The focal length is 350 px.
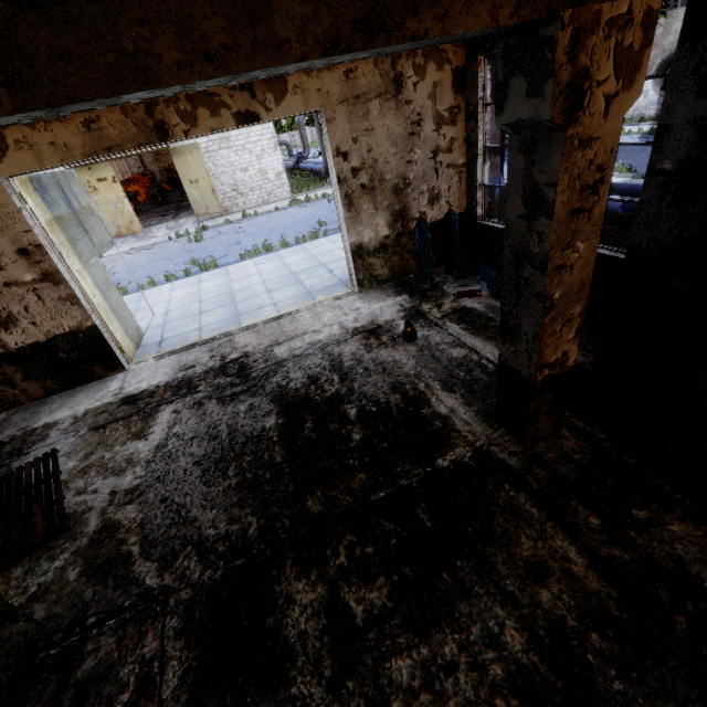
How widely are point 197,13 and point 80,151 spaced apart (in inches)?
237

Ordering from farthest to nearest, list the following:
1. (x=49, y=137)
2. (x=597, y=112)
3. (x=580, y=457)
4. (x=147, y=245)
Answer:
1. (x=147, y=245)
2. (x=49, y=137)
3. (x=580, y=457)
4. (x=597, y=112)

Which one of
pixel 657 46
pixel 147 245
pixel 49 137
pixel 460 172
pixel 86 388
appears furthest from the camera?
pixel 657 46

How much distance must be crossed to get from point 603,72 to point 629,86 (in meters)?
0.29

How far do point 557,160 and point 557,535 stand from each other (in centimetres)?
330

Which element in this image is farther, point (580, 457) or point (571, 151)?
point (580, 457)

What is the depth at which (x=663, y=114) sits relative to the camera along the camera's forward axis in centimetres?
457

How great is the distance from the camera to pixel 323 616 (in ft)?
10.5

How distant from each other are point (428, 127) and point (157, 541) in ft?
29.0

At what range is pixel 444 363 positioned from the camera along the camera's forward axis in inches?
233

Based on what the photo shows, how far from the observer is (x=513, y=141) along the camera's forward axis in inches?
114

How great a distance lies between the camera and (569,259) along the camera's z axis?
120 inches

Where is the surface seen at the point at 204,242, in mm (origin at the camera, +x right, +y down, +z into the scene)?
(-7375, -5511, 17547)

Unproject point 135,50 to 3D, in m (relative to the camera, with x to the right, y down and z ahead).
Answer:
(-0.99, -1.38, 1.61)

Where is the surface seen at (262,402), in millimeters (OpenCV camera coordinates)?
(-1536, 828, 5957)

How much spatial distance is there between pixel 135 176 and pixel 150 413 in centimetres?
5964

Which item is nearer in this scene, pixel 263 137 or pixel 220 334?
pixel 220 334

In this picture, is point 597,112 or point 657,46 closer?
point 597,112

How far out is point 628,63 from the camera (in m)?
2.40

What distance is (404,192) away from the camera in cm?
813

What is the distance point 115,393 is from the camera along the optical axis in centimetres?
707

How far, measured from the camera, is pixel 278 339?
7676 mm

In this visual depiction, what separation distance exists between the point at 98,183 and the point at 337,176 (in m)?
19.9
